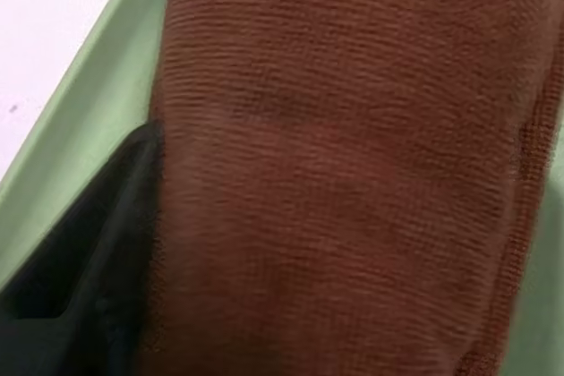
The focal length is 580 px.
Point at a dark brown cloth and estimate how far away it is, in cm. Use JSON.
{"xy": [371, 26], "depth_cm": 9.5}
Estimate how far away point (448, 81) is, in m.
0.10
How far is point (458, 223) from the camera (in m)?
0.10
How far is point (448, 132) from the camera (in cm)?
9.7
